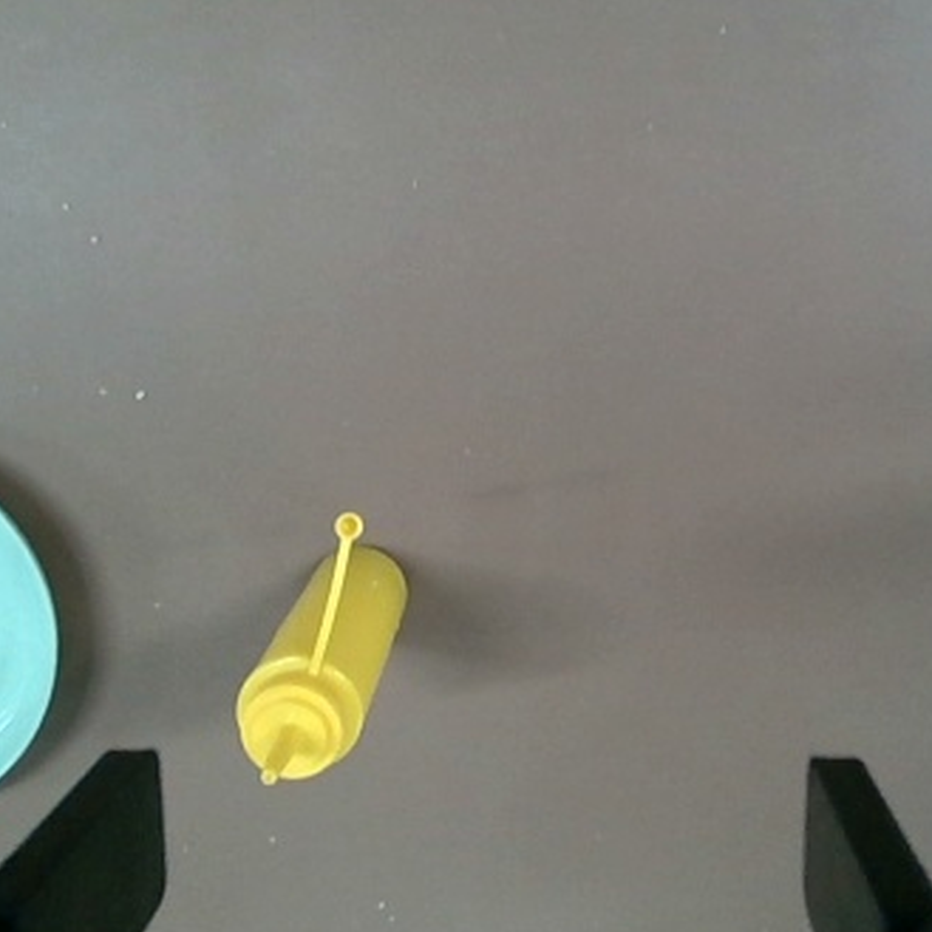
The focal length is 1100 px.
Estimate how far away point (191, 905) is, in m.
0.574
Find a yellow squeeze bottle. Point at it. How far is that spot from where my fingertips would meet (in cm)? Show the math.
Where the fingertips would meet: pixel (496, 780), depth ≈ 16.4 cm
Yellow squeeze bottle: pixel (307, 701), depth ≈ 39.8 cm
Ahead = object depth - fingertip depth = 39.8 - 16.4 = 23.4 cm
Right of the fingertips ≈ -8.4 cm
Down from the fingertips ≈ 5.6 cm
Total distance = sqrt(ahead^2 + right^2 + down^2) = sqrt(23.4^2 + (-8.4)^2 + 5.6^2) = 25.5 cm
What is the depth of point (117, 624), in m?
0.549
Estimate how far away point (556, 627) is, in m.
0.548
